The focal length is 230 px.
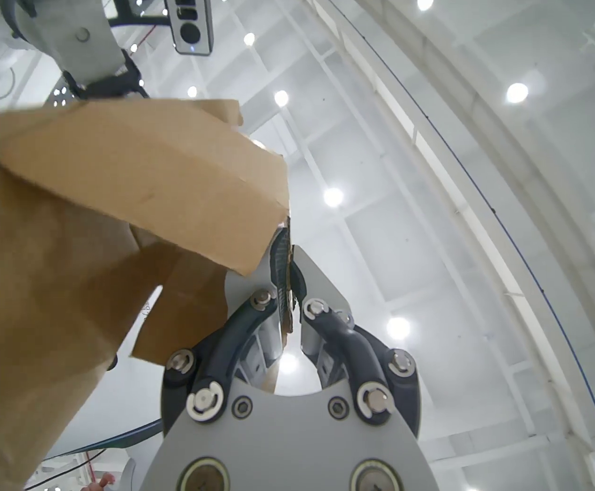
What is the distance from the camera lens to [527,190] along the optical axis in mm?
3770

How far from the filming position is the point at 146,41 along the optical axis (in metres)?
6.251

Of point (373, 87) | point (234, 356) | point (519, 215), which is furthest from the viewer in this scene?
point (373, 87)

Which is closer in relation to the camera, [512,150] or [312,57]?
[512,150]

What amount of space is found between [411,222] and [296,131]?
11.286 feet

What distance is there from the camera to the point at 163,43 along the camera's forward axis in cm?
616.1

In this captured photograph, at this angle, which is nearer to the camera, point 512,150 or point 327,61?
point 512,150

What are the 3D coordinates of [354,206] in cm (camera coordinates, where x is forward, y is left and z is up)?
(522.0, -131.6, 89.8)

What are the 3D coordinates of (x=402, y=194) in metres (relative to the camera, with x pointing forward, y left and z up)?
(5.049, -2.330, 1.122)

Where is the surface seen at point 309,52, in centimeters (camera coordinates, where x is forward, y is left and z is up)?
(538.4, -30.0, 468.7)

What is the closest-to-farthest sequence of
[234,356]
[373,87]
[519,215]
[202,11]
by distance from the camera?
1. [234,356]
2. [202,11]
3. [519,215]
4. [373,87]

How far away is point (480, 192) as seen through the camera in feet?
13.087

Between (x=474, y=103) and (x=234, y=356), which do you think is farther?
(x=474, y=103)

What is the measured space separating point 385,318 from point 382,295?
1.726ft

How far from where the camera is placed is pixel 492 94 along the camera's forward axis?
12.538 ft

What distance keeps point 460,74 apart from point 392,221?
3.018 meters

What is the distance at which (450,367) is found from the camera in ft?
14.103

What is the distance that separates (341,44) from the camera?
5.103 meters

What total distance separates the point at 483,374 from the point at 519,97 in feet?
16.341

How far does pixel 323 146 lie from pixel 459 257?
3.809 m

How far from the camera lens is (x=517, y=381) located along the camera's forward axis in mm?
3730

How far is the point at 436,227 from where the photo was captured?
4.803 metres

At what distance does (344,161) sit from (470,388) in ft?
17.469
